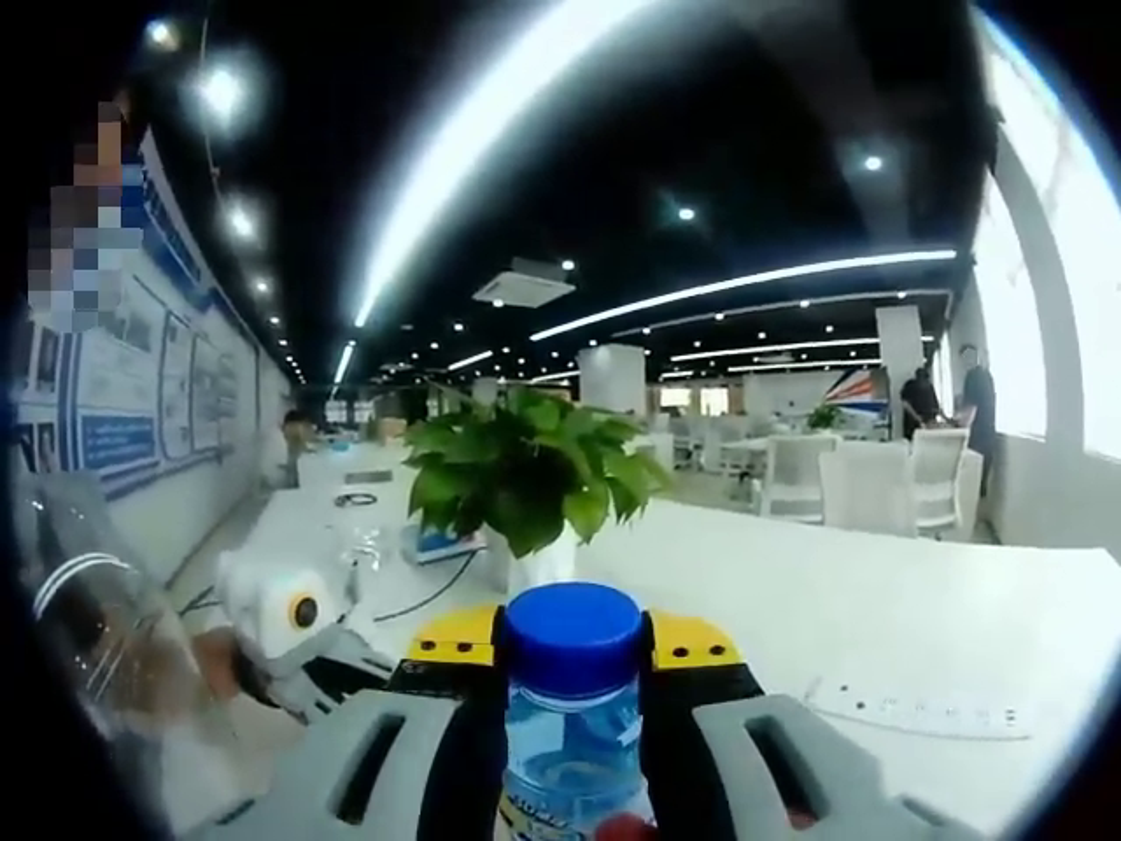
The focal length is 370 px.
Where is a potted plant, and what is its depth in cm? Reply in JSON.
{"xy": [531, 468], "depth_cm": 44.1}
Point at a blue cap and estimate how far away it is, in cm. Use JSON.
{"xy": [573, 631], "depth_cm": 8.4}
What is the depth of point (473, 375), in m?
5.518
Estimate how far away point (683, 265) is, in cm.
346.1
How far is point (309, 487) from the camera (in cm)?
123.1
